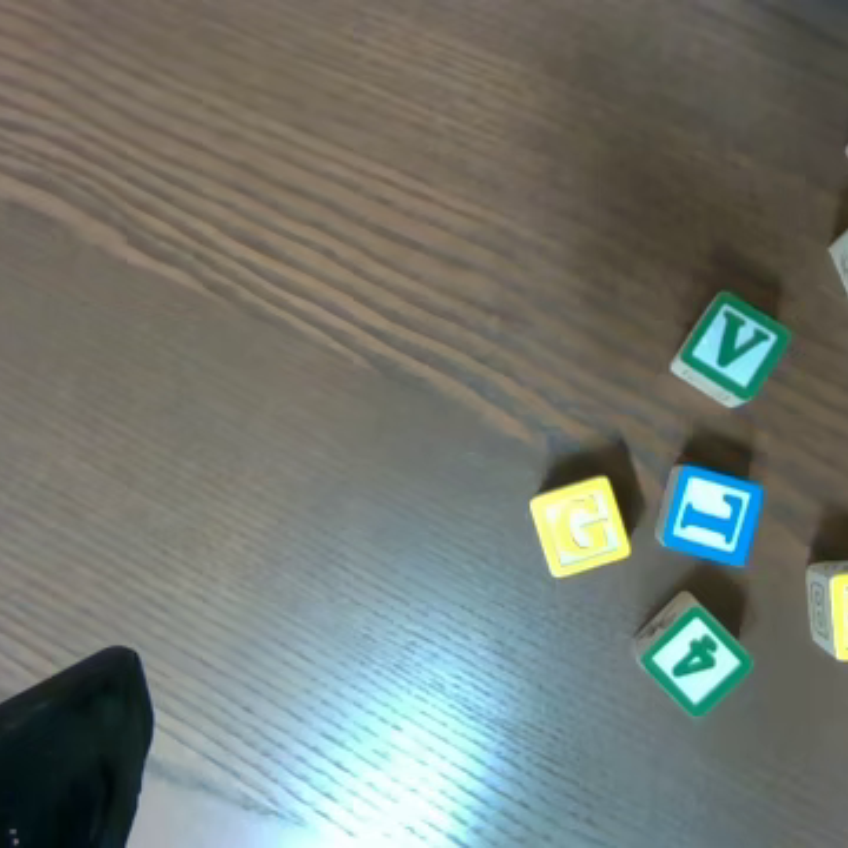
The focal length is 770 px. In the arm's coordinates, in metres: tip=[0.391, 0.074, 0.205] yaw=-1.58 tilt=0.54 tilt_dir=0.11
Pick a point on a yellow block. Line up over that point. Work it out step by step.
Yellow block: at (580, 526)
Spot straight below the gripper: (541, 557)
Error right in the image: about 0.015 m
Error up in the image: about 0.012 m
Image right, in the arm's axes = (cos(yaw), sin(yaw)) = (cos(-1.58), sin(-1.58)) = (-0.009, -1.000)
Image up, in the arm's axes = (-sin(yaw), cos(yaw)) = (1.000, -0.009)
Move = error right * image right + error up * image up = 0.015 * (-0.009, -1.000) + 0.012 * (1.000, -0.009) = (0.012, -0.015) m
Goal = tip + move = (0.391, 0.074) + (0.012, -0.015) = (0.403, 0.059) m
Length of the move = sqrt(0.012^2 + (-0.015)^2) = 0.019 m
Lined up before moving (within 0.02 m)? 0.019 < 0.02, so yes
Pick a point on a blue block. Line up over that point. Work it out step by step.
Blue block: at (710, 514)
Spot straight below the gripper: (541, 557)
Error right in the image: about 0.060 m
Error up in the image: about 0.017 m
Image right, in the arm's axes = (cos(yaw), sin(yaw)) = (cos(-1.58), sin(-1.58)) = (-0.009, -1.000)
Image up, in the arm's axes = (-sin(yaw), cos(yaw)) = (1.000, -0.009)
Move = error right * image right + error up * image up = 0.060 * (-0.009, -1.000) + 0.017 * (1.000, -0.009) = (0.016, -0.060) m
Goal = tip + move = (0.391, 0.074) + (0.016, -0.060) = (0.407, 0.014) m
Length of the move = sqrt(0.016^2 + (-0.060)^2) = 0.062 m
Lined up before moving (within 0.02 m)? 0.062 >= 0.02, so no
